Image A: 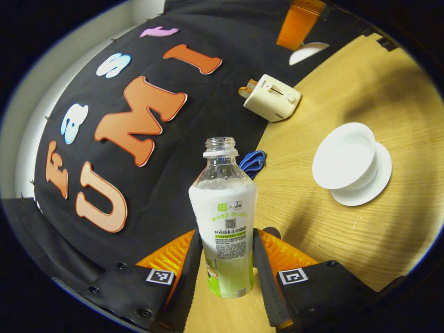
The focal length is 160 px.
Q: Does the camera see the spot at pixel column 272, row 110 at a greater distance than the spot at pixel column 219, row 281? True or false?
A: true
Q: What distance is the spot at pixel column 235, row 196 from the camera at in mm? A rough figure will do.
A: Approximately 93 mm.
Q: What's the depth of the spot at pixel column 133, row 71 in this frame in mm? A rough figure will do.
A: Close to 465 mm.
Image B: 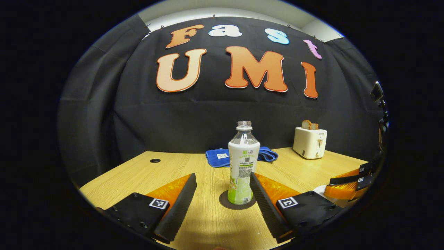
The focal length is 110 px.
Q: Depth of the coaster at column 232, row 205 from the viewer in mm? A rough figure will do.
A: Looks like 177 mm.
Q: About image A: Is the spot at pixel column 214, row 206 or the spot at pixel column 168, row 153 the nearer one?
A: That's the spot at pixel column 214, row 206.
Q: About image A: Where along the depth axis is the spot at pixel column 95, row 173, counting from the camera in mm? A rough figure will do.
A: Estimated at 458 mm.
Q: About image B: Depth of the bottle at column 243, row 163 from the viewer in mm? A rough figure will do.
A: Close to 161 mm.
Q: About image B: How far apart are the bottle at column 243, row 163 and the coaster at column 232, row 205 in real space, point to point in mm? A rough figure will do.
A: Just about 129 mm.
